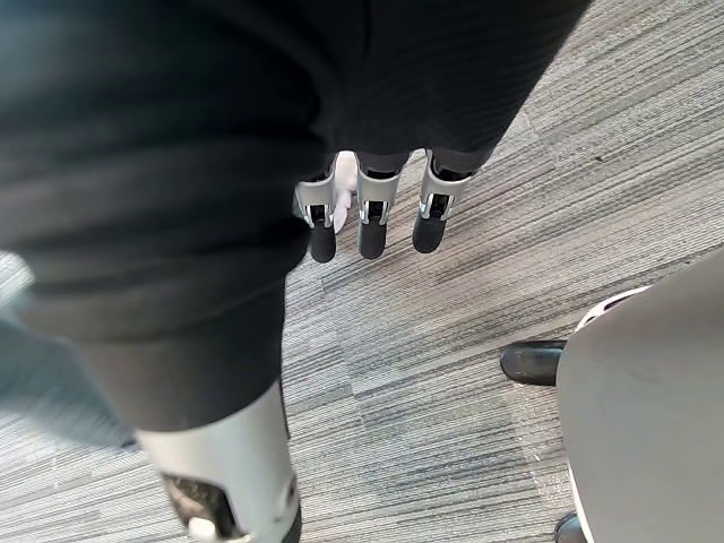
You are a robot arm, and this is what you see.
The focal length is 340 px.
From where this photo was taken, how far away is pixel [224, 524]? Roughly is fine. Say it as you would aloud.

Eight centimetres.

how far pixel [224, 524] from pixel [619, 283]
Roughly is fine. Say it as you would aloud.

Sixty-one centimetres.

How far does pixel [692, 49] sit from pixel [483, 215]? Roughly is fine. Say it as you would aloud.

Forty centimetres.

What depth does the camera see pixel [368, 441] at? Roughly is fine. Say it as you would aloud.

Sixty-two centimetres.

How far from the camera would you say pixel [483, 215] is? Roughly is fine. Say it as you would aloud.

Sixty centimetres.

